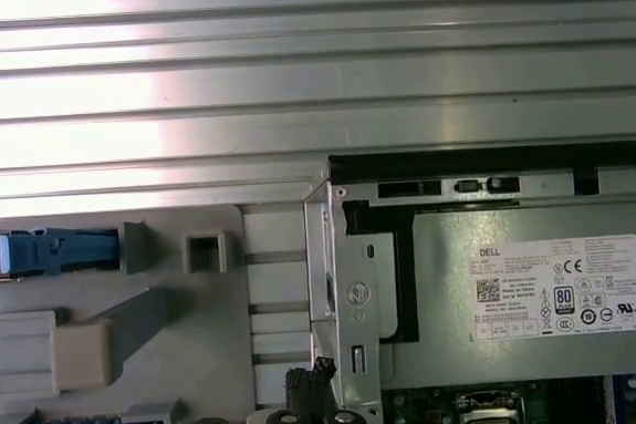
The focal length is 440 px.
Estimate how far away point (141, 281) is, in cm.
34.0
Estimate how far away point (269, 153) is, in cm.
35.0
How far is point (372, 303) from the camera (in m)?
0.178
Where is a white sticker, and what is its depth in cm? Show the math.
Location: (553, 288)
Edge pixels: (551, 240), (557, 335)
Size in pixels = sqrt((557 - 551)^2 + (335 - 240)^2) = 95 px
Real size ≈ 4.2 cm
Depth = focal length * real size / size in pixels = 440 * 4.2 / 95 = 19.5 cm
